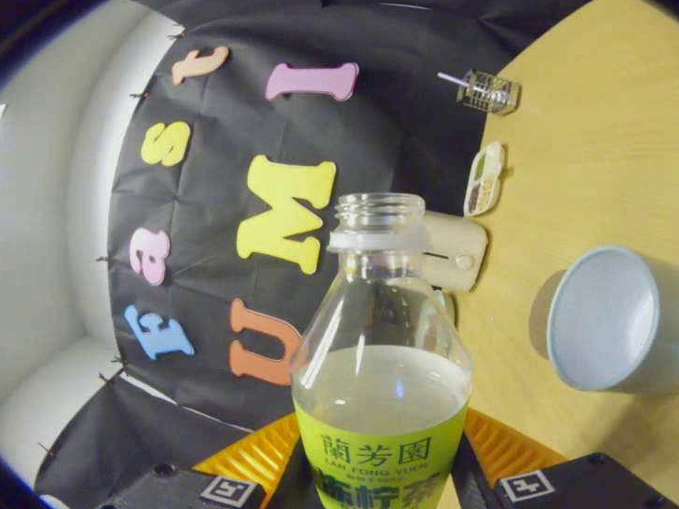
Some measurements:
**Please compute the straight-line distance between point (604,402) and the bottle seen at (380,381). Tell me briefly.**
Best guess: 186 mm.

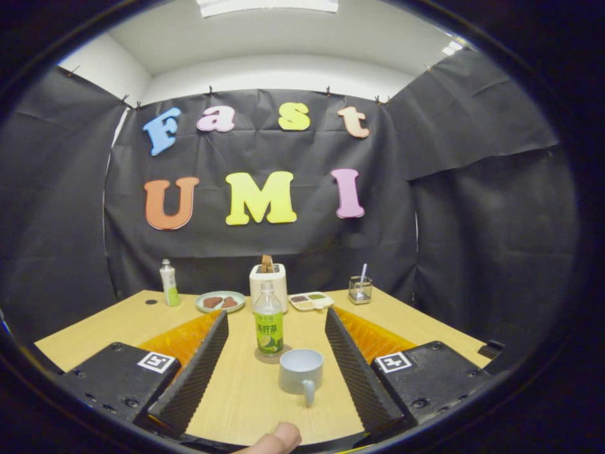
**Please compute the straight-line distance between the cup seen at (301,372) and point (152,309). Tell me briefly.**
Best guess: 673 mm.

